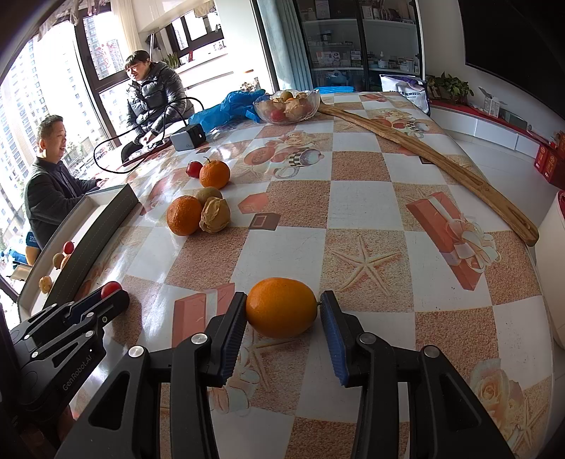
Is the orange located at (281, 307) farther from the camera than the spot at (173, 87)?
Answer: No.
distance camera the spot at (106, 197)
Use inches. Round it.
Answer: Around 12 in.
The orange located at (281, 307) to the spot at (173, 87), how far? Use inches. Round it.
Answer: Around 62 in.
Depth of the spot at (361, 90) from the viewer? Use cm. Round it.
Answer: Around 136 cm.
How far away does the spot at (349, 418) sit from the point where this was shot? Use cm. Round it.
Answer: Around 8 cm.
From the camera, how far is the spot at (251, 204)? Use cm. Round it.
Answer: Around 20 cm.
